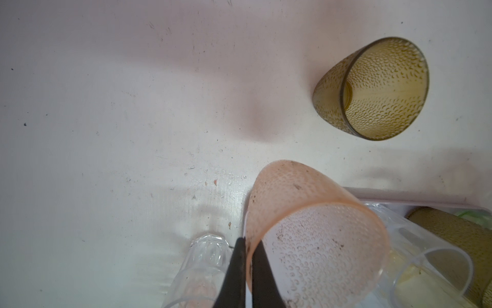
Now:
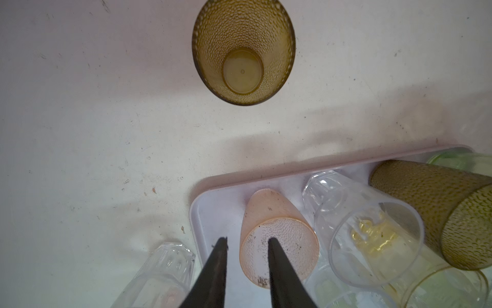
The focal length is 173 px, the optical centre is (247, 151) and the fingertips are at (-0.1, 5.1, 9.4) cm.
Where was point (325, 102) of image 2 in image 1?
[390, 143]
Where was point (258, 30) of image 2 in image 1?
[371, 70]
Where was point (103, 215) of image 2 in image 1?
[157, 194]
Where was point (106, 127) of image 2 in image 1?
[190, 111]
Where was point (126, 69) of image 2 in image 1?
[227, 63]
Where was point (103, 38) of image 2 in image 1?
[216, 27]
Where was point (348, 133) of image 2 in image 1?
[399, 174]
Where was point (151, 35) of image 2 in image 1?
[262, 39]
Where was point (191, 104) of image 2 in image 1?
[276, 113]
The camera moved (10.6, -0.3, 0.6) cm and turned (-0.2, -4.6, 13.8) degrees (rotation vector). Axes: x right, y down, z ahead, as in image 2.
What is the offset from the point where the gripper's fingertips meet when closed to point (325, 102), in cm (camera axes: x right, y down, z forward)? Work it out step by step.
In image 1: (390, 143)
Lens distortion: small
Without the rotation = (390, 143) rotated by (0.2, 4.6, -13.8) degrees = (408, 104)
Shift in x = 408 - 325 = 83 px
Pixels from centre = 408 - 247 = 161 px
Depth = (focal length * move right - pixels from centre * move ahead) / shift = (173 * 10.6 - 161 * 0.6) / 83 = (1833.8 - 96.6) / 83 = 1737.2 / 83 = 20.9 cm
Right of the camera ~ 9.4 cm
Down from the camera ~ -5.5 cm
From the fingertips = (right, down, depth) - fingertips = (9.4, -5.5, 20.9) - (-0.1, 5.1, 9.4) = (9.5, -10.6, 11.5) cm
Is that point where the fingertips would close? no
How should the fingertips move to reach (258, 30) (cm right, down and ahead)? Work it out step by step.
In image 1: (371, 70)
Lens distortion: small
Without the rotation = (371, 70) rotated by (0.2, 4.6, -13.8) degrees = (368, 34)
Shift in x = 368 - 258 = 110 px
Pixels from centre = 368 - 247 = 121 px
Depth = (focal length * move right - pixels from centre * move ahead) / shift = (173 * 10.6 - 121 * 0.6) / 110 = (1833.8 - 72.6) / 110 = 1761.2 / 110 = 16.0 cm
Right of the camera ~ 1.1 cm
Down from the camera ~ -10.5 cm
From the fingertips = (right, down, depth) - fingertips = (1.1, -10.5, 16.0) - (-0.1, 5.1, 9.4) = (1.2, -15.6, 6.6) cm
Is that point where the fingertips would close? no
